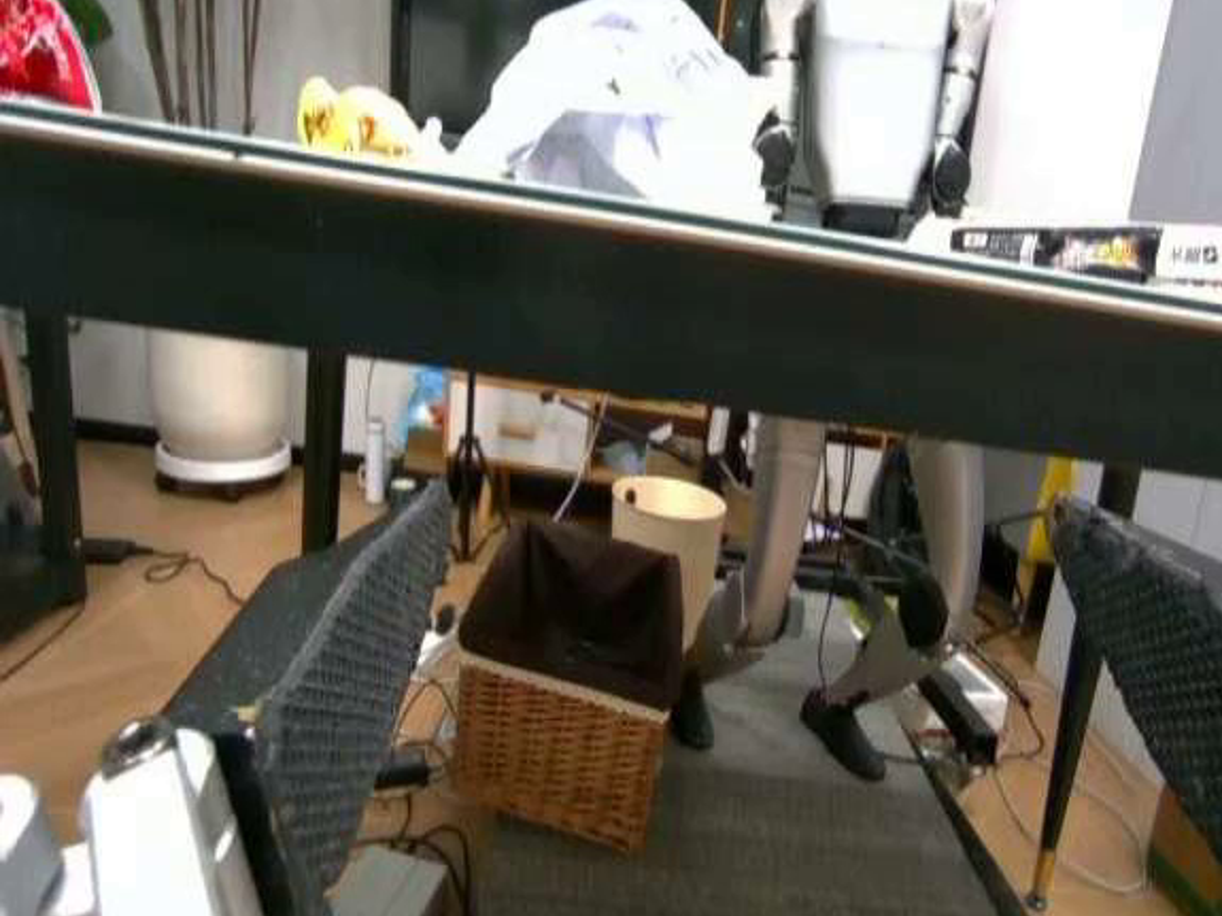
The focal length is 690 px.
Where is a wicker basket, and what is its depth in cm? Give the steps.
Location: (559, 755)
Opposite edges: (459, 725), (653, 783)
Size in pixels = sqrt((653 - 459)**2 + (783 - 725)**2) = 202 px
Real size ~ 29.0 cm
Depth = focal length * real size / size in pixels = 690 * 29.0 / 202 = 99.1 cm
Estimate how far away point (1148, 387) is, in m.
0.24
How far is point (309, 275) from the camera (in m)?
0.22
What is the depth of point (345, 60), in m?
2.39
